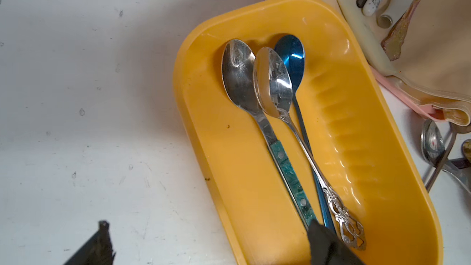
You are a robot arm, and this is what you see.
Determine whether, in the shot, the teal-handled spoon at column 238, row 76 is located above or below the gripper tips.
The teal-handled spoon at column 238, row 76 appears above the gripper tips in the shot.
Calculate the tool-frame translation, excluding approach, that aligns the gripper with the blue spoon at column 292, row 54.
Correction is 78 millimetres right and 23 millimetres up.
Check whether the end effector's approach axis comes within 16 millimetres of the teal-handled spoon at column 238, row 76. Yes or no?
No.
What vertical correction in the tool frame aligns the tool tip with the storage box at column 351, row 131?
It's 44 millimetres down.
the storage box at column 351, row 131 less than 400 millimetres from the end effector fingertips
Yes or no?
Yes.
